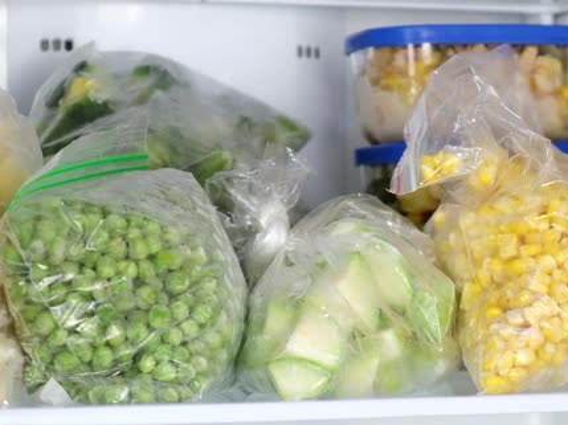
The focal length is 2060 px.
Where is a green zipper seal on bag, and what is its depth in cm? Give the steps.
Position in the image: (80, 166)
Edges: (8, 204), (148, 155)
Size in pixels = sqrt((148 - 8)^2 + (204 - 155)^2) = 148 px
Physical size: about 9.6 cm
Depth = focal length * physical size / size in pixels = 2060 * 9.6 / 148 = 133.6 cm
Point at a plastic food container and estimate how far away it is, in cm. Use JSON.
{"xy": [432, 45], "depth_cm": 145.6}
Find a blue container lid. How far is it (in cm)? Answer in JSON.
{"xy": [472, 35], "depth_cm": 144.9}
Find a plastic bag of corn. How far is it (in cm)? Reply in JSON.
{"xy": [548, 250], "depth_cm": 132.4}
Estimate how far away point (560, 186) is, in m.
1.36
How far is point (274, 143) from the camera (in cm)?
146.7
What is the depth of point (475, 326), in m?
1.32
